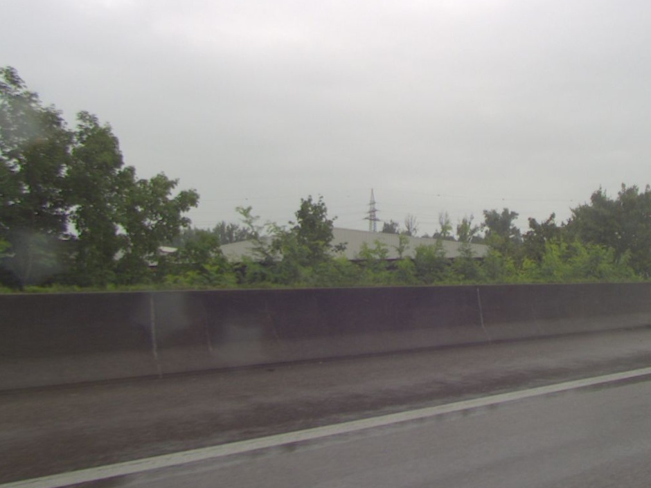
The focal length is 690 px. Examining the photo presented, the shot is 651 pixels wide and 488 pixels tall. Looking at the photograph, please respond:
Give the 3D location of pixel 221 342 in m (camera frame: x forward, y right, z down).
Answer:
(10.08, -1.49, 1.39)

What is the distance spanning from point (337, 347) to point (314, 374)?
5.26 feet

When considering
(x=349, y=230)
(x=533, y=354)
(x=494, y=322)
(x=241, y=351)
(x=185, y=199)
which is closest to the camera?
(x=241, y=351)

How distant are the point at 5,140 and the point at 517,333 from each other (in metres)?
14.5

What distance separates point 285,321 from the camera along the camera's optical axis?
10728 mm

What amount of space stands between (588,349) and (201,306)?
694 centimetres

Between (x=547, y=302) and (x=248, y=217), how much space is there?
263 inches

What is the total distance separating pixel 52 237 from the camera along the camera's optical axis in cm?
1929

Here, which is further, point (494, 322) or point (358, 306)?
point (494, 322)

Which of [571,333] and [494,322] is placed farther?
[571,333]

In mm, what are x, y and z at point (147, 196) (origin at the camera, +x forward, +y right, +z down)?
(20657, -5191, -1317)

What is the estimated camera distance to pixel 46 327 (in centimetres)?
875

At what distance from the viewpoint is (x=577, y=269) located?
1890cm

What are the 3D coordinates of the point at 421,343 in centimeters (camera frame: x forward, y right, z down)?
(1219, 173, 172)

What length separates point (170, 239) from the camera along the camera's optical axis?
22.4 metres

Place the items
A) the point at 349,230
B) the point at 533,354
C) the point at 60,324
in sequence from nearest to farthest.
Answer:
the point at 60,324
the point at 533,354
the point at 349,230

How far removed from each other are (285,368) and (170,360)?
1686 mm

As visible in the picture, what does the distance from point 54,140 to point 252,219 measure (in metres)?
9.90

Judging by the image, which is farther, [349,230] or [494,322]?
[349,230]

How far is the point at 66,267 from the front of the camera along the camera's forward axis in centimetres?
2184

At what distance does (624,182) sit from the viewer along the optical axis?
32483 millimetres

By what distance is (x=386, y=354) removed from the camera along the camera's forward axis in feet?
37.8

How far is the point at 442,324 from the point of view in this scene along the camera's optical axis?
12.8 meters
